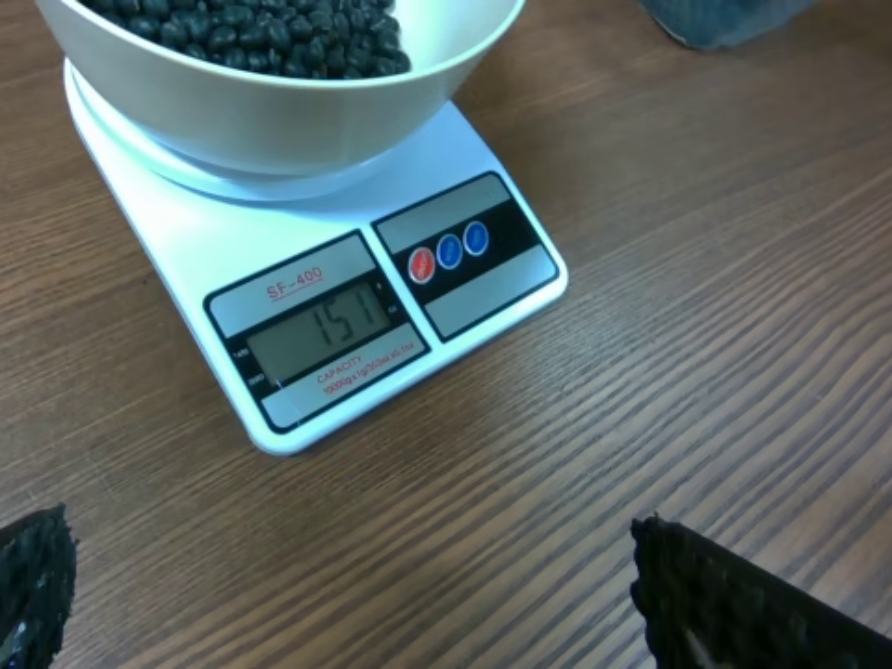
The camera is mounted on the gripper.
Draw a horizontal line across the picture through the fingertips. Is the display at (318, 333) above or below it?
Above
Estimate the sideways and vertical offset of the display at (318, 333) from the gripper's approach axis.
Left 0.7 inches / down 0.9 inches
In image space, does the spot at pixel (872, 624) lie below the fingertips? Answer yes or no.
Yes
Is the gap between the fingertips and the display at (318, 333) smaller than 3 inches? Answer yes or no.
No
